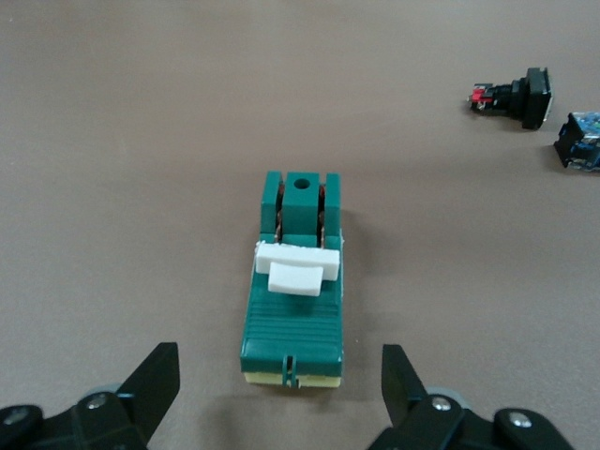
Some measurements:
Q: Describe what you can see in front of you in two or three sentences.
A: A green knife switch with a white handle and a cream base sits in the middle of a plain beige-brown surface, between my two black gripper fingers. At the upper right are a black push-button-like part with a bit of red on it and a dark, bluish boxy component cut off by the edge of the view.
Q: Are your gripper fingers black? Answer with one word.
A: Yes
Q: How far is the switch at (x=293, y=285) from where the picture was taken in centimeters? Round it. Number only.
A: 15
